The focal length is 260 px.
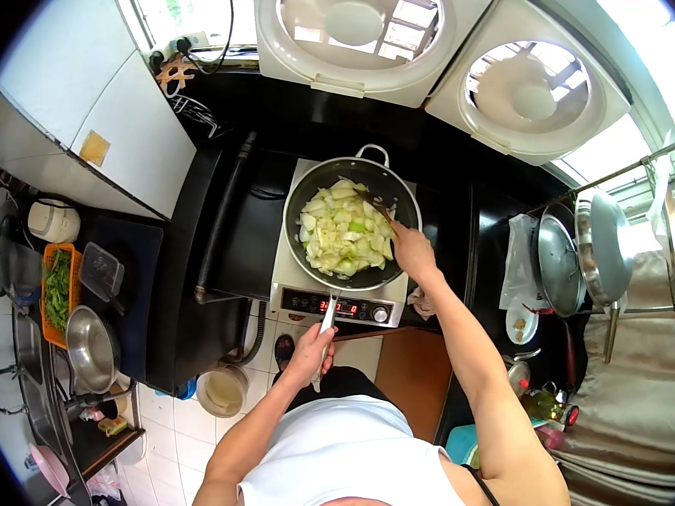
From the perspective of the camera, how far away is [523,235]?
63.4cm

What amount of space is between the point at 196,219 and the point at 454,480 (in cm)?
72.4

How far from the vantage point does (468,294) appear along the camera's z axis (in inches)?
26.52

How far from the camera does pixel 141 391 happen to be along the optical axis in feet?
3.739

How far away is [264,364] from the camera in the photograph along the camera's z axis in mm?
1287

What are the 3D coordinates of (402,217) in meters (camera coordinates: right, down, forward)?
(0.171, -0.096, 0.667)

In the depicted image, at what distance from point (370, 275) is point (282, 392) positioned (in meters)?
0.360

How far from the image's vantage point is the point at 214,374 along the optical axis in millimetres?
1123

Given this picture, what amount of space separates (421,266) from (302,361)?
281 mm

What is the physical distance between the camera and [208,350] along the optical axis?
108.5 cm

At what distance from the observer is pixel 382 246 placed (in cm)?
65.2

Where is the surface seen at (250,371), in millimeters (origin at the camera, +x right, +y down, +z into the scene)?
(-496, 652, 1282)

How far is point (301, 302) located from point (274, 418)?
31.9cm

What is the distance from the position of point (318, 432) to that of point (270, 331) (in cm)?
108.6

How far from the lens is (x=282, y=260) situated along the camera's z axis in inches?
25.45

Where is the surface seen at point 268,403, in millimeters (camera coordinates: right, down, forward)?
(-123, 258, 383)

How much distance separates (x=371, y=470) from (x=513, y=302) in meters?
0.672

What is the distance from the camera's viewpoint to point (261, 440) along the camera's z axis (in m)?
0.342
